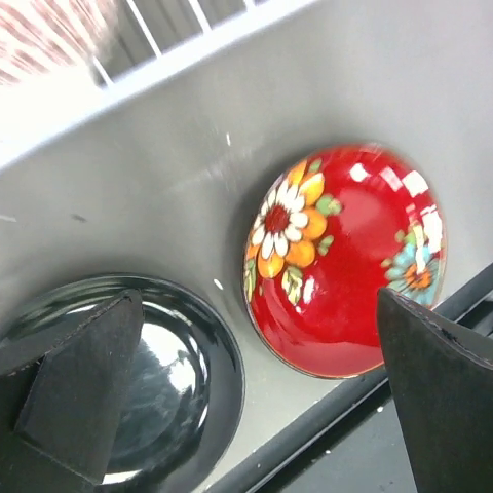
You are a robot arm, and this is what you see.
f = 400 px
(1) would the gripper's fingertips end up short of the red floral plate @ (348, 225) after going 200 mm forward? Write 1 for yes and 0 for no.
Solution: 0
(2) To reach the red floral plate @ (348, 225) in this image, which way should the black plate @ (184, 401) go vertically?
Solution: up
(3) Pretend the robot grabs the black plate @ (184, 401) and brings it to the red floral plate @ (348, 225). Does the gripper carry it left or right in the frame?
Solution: right
